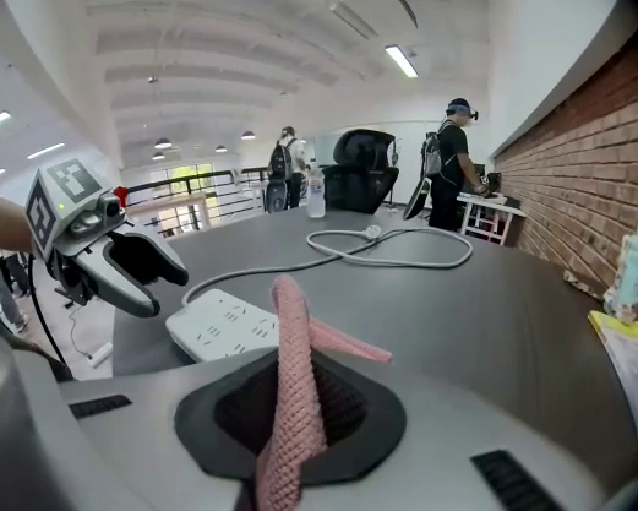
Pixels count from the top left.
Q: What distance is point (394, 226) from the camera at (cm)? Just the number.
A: 59.8
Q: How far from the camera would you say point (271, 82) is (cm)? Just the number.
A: 391.2
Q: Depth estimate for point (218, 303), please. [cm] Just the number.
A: 20.5
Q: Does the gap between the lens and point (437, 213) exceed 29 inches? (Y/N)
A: Y
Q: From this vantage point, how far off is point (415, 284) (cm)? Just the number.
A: 29.9
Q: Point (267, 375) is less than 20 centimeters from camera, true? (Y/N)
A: Y
